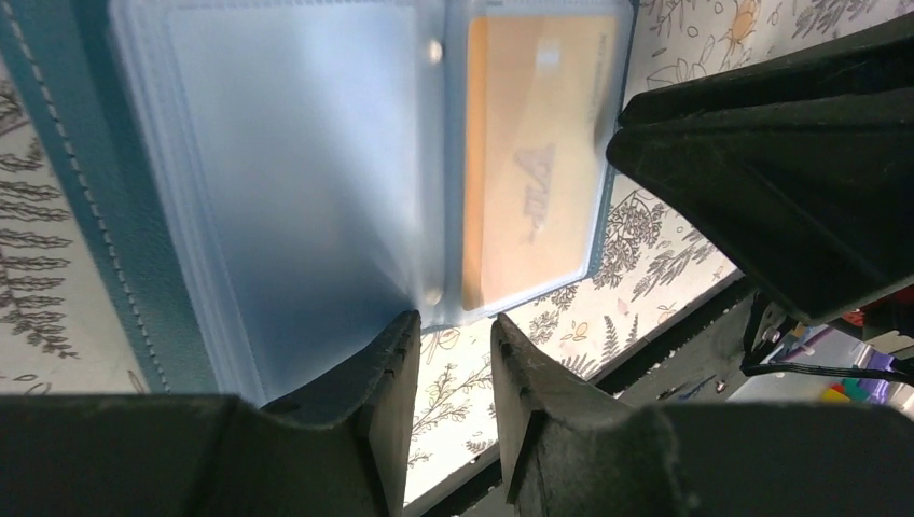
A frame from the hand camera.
Would a person carrying the tan-gold credit card over to the card holder seen at (375, 134) have to move it toward the right or the left side of the photo?
=> left
With a forward move of 10cm, do the fingertips end up beyond where they'd be level with the tan-gold credit card? Return a boolean.
=> true
